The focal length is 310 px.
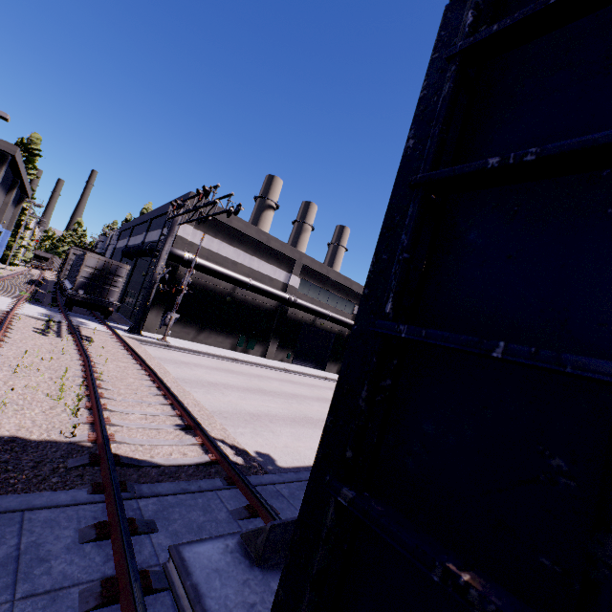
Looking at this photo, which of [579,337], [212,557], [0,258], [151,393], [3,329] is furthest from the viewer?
[0,258]

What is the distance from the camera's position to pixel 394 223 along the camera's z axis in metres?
1.29

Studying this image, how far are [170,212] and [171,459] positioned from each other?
1795 centimetres

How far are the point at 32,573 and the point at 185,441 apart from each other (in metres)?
3.87

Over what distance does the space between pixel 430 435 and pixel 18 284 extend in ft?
122

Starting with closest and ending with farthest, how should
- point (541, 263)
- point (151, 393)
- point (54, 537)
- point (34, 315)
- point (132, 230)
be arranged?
1. point (541, 263)
2. point (54, 537)
3. point (151, 393)
4. point (34, 315)
5. point (132, 230)

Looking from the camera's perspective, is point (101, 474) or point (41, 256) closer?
point (101, 474)

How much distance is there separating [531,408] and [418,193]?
0.72m

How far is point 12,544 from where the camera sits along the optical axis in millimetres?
3176

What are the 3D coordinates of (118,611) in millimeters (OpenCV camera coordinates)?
(-1746, 2839, 2844)

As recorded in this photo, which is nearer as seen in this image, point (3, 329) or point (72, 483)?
point (72, 483)

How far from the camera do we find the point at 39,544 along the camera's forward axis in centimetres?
327

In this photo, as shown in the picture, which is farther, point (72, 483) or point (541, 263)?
point (72, 483)

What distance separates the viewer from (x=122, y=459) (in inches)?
208

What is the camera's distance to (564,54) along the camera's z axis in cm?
99

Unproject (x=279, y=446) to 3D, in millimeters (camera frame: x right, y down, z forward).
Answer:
(-763, 4063, 8875)

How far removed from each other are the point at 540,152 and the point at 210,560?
249 centimetres

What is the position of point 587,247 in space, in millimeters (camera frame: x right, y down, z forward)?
(742, -155, 807)

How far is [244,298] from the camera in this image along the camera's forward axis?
27.1m

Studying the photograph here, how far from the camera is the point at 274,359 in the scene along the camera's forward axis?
29953 mm

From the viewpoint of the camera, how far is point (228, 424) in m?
9.38

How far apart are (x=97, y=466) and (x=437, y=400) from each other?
19.6ft

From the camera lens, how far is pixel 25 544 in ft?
10.6
